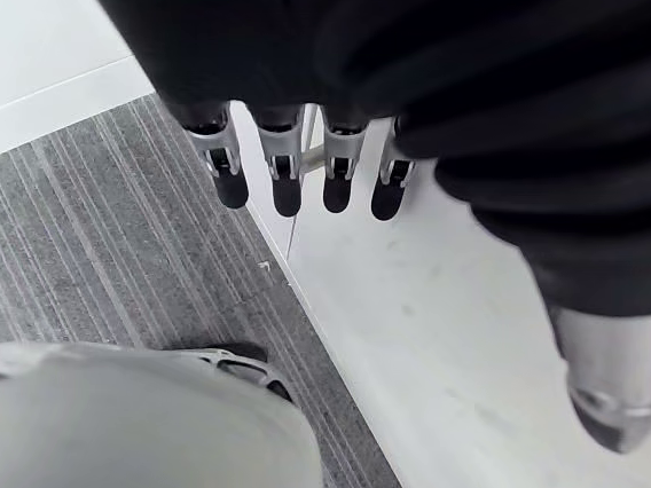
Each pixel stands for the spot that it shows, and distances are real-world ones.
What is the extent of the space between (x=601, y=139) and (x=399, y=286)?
0.176 meters

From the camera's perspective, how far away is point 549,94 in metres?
0.047

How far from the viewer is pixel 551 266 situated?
6.0 centimetres

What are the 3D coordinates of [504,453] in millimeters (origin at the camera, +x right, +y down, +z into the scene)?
(104, 121, 197)

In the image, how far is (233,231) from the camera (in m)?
0.612

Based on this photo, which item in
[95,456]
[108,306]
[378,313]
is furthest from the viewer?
[108,306]

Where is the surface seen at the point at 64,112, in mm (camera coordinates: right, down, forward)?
(-443, -224, 601)

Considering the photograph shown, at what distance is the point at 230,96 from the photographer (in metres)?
0.087

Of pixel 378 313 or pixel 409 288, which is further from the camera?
pixel 378 313

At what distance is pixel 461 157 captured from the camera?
65 millimetres

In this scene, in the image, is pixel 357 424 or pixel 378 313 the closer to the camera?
pixel 378 313

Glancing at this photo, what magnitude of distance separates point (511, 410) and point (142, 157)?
0.657m

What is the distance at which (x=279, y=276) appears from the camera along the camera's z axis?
0.607 meters

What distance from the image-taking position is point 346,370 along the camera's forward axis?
55.3 cm

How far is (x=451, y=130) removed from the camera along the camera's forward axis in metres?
0.061

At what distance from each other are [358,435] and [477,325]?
20.11 inches

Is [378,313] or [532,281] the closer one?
[532,281]

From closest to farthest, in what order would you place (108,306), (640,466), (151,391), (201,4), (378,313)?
(201,4) < (640,466) < (151,391) < (378,313) < (108,306)

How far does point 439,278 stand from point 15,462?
20.4 centimetres

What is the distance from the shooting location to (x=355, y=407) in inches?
23.22

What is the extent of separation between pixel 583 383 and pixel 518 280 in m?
0.059

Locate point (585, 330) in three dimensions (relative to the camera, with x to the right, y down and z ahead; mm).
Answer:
(51, 17, 66)

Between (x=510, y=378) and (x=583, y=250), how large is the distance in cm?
13.1
